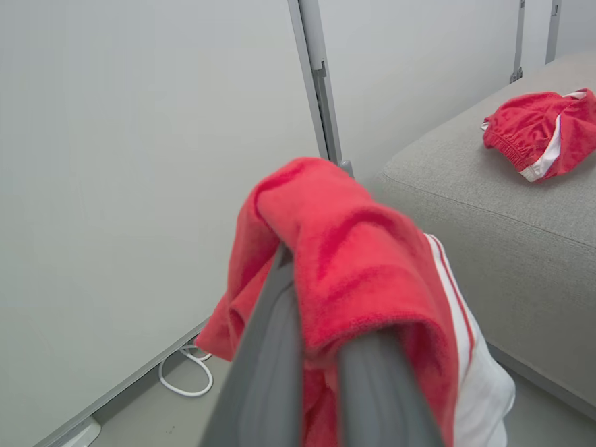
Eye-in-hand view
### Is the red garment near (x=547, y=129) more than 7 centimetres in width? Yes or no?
yes

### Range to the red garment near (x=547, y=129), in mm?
That's 425 millimetres.

